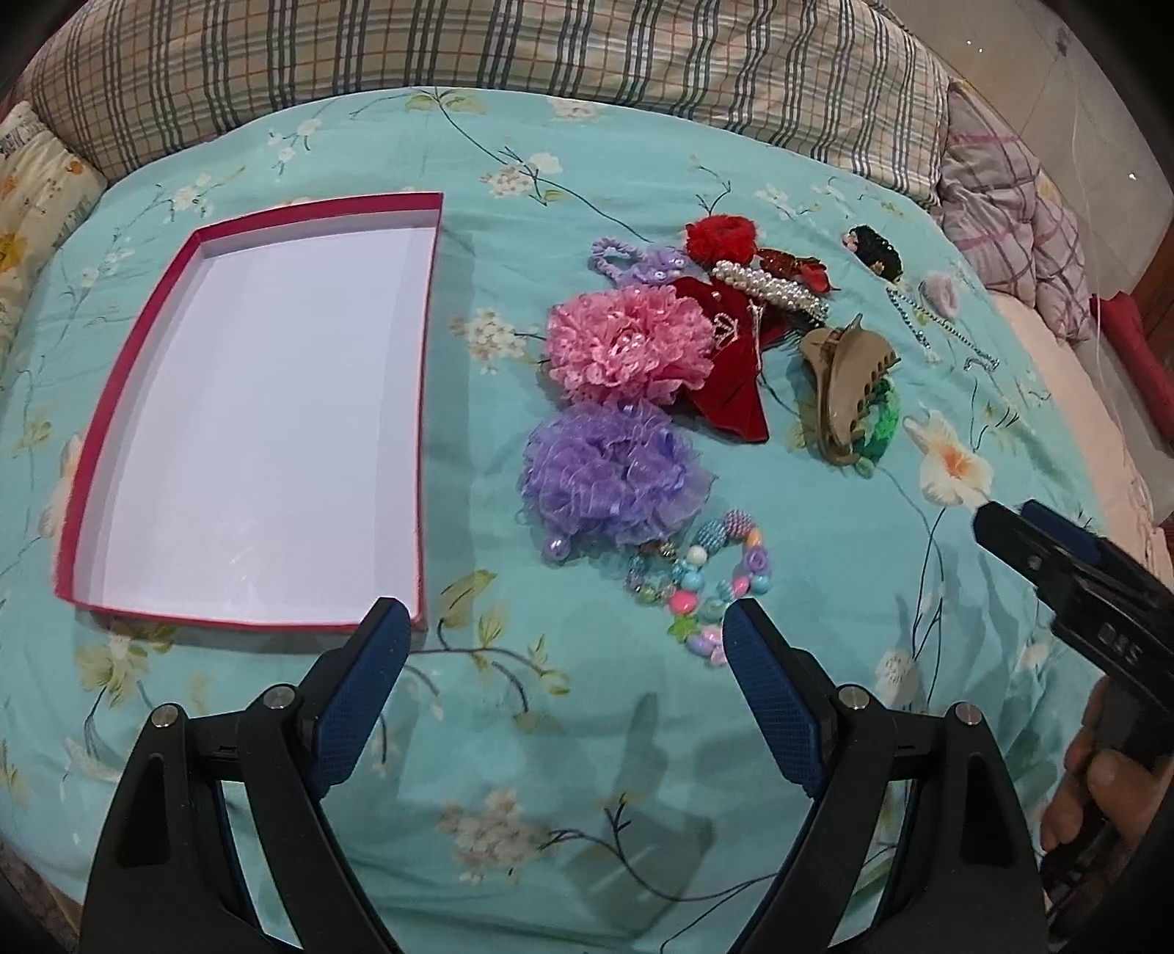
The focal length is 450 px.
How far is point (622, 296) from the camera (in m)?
0.23
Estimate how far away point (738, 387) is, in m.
0.23
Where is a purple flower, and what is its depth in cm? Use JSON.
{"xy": [613, 472], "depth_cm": 18.8}
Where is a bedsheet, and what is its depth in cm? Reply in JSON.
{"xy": [552, 713], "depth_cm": 15.9}
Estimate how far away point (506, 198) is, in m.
0.31
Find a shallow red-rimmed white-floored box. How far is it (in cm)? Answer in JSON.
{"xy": [246, 485], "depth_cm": 18.4}
